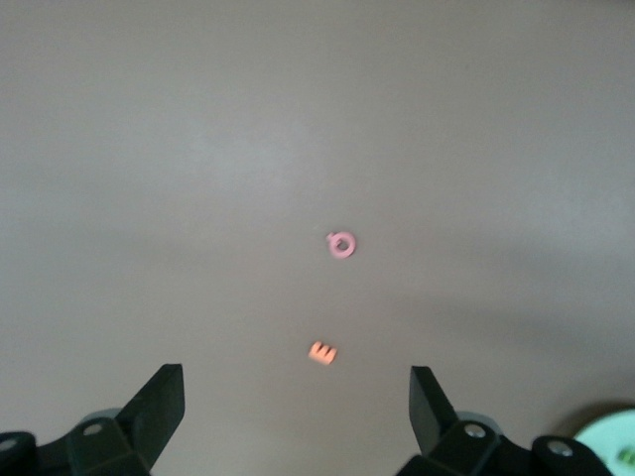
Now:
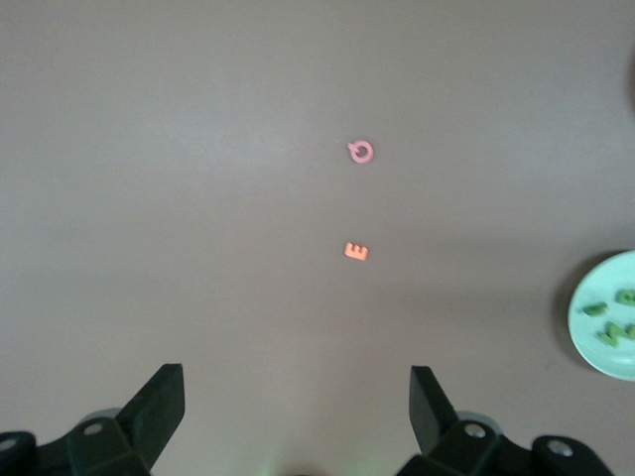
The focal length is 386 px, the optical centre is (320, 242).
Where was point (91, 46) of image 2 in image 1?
[66, 89]
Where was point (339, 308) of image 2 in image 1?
[298, 411]
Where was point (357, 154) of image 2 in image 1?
[337, 246]
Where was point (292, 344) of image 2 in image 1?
[241, 440]
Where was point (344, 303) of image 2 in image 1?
[304, 406]
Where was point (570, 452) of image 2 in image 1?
on the gripper
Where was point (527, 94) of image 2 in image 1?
[538, 207]
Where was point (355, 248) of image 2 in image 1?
[323, 349]
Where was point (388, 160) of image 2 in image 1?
[371, 257]
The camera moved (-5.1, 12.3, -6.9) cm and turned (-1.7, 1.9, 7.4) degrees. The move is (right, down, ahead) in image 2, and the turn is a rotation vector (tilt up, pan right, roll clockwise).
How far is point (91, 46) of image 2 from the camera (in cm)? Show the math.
Same point in image 1: (66, 89)
Lens distortion: small
With the camera's turn undone = (66, 89) rotated by (1.7, -1.9, -7.4) degrees = (25, 108)
Shift in x = 25 - 91 = -66 px
Pixels from centre = 25 - 320 = -295 px
Depth = (focal length · move right - pixels from centre · move ahead) / shift = (386 · (-5.1) - (-295) · (-6.9)) / (-66) = (-1968.6 - 2035.5) / (-66) = -4004.1 / (-66) = 60.7 cm
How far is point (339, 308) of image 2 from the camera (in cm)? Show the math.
Same point in image 1: (298, 411)
Lens distortion: small
With the camera's turn undone = (298, 411) rotated by (1.7, -1.9, -7.4) degrees = (307, 400)
Shift in y = 400 - 308 = 92 px
Pixels from centre = 400 - 242 = 158 px
Depth = (focal length · move down - pixels from centre · move ahead) / shift = (386 · 12.3 - 158 · (-6.9)) / 92 = (4747.8 - (-1090.2)) / 92 = 5838 / 92 = 63.5 cm
